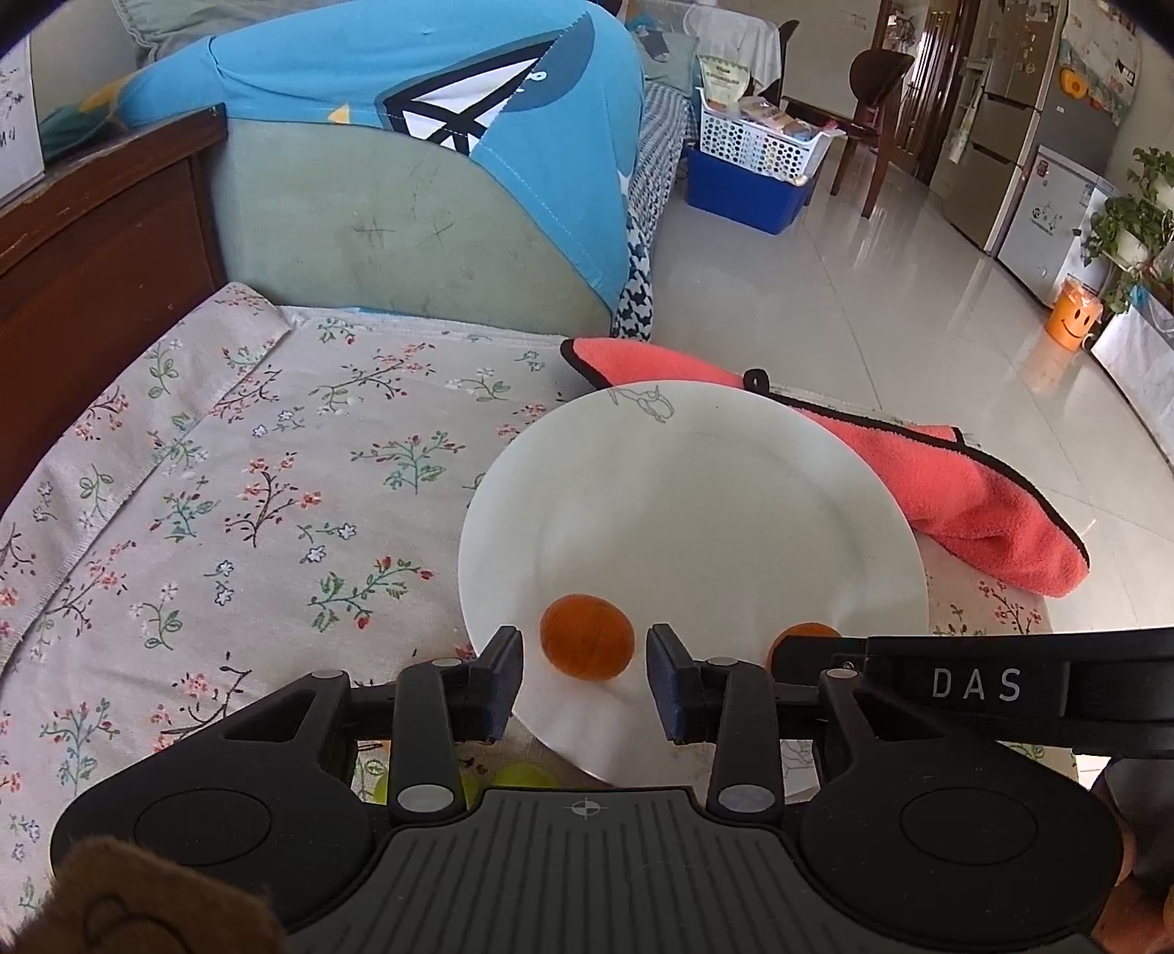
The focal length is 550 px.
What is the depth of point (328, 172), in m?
0.291
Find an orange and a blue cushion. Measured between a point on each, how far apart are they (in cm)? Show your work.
Orange: pixel (588, 637), depth: about 14.4 cm
Blue cushion: pixel (412, 89), depth: about 24.6 cm
Difference in the image plane: about 30.5 cm
Depth difference = 24.6 - 14.4 = 10.2 cm
Distance = sqrt(difference in the image plane^2 + depth difference^2) = sqrt(30.5^2 + 10.2^2) = 32.2 cm
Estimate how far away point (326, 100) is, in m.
0.249
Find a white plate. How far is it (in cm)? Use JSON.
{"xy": [705, 500], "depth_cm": 25.6}
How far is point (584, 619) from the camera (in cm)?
14.6
